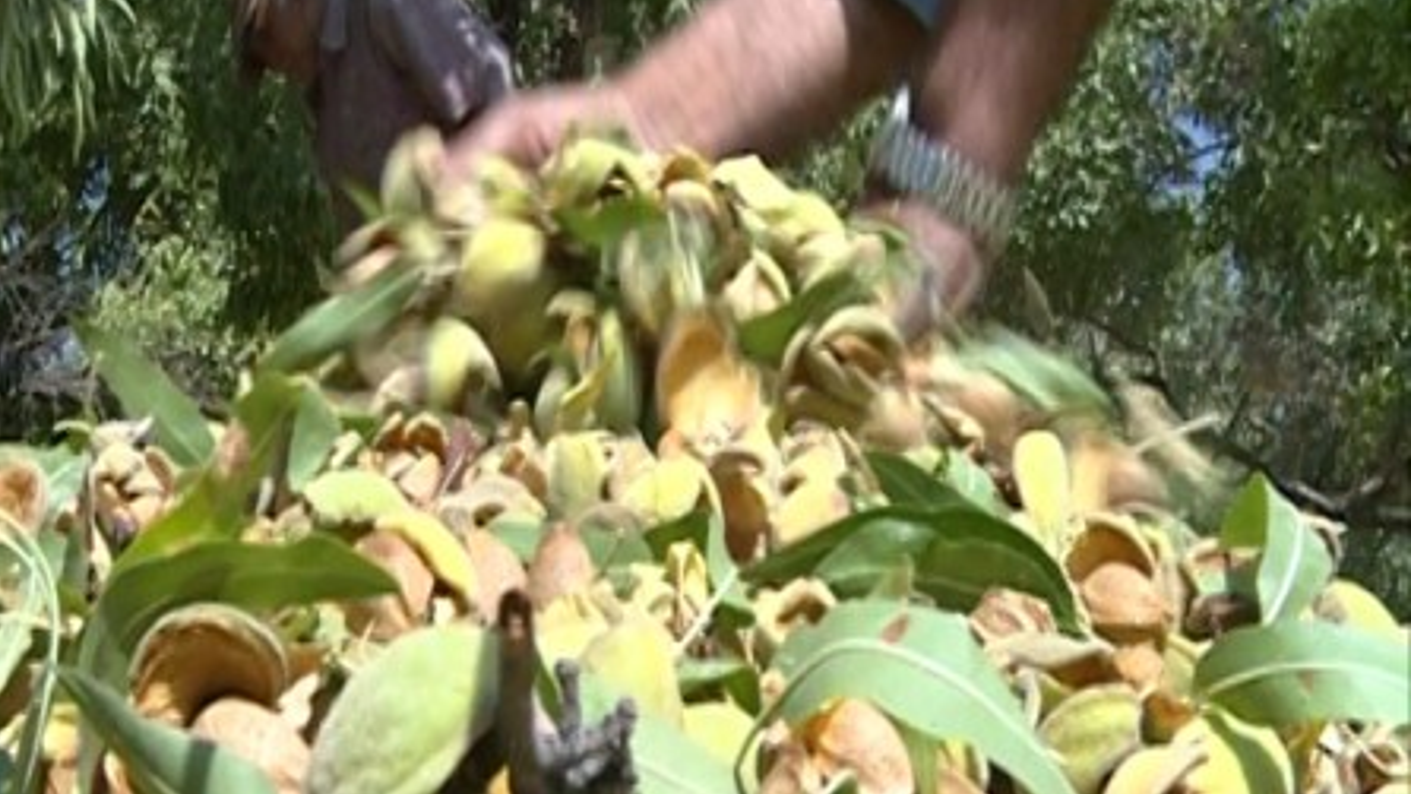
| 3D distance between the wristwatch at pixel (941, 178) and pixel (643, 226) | 0.18m |
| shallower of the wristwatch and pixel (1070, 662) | Pixel (1070, 662) |
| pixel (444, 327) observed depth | 1.30m |
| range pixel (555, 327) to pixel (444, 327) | 0.04m |
